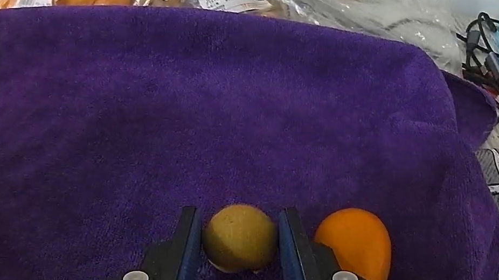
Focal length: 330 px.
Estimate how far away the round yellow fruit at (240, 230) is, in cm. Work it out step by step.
Physical size ~ 2.4 cm
Endpoints: (240, 204), (240, 271)
Size in the image = 271 - 204 = 67 px
Distance = focal length * physical size / size in the image = 330 * 2.4 / 67 = 11.8 cm
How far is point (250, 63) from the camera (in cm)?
19.5
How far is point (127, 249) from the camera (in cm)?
12.8
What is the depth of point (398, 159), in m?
0.152
